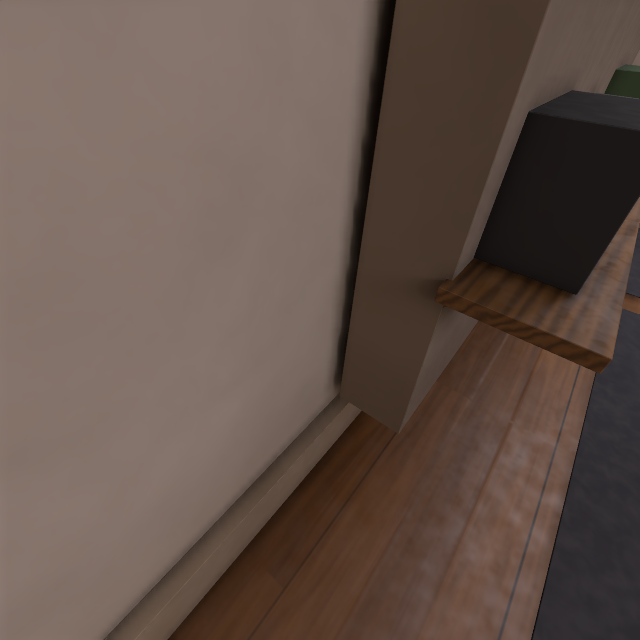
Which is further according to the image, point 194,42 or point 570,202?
point 570,202

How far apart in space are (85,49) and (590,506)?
1.275 meters

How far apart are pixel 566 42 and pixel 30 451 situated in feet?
2.566

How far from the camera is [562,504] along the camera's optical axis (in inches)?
36.75

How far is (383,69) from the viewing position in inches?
20.36

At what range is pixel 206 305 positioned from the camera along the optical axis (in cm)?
44.1

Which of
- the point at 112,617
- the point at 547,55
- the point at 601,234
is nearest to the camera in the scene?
the point at 547,55

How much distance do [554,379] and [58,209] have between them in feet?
4.773

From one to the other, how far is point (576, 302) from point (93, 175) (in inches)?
24.26

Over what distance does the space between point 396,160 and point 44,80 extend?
0.414 metres

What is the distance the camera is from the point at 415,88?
460mm

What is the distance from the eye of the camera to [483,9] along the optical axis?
38.3 centimetres

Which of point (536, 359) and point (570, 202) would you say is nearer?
point (570, 202)

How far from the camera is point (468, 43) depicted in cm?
40.4

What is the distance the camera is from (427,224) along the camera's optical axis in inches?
21.25

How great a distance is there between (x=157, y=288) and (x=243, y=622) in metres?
0.723

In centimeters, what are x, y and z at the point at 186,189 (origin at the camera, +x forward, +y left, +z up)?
(35.1, 13.0, 12.7)

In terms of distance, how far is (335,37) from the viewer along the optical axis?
16.46 inches

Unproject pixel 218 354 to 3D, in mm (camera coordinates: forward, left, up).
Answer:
(501, 141, -48)

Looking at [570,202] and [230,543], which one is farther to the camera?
[230,543]

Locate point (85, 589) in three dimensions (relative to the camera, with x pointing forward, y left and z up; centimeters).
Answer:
(49.4, 32.1, -36.9)

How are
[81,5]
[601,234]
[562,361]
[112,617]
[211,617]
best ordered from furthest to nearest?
[562,361], [211,617], [112,617], [601,234], [81,5]

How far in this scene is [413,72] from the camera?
453 mm
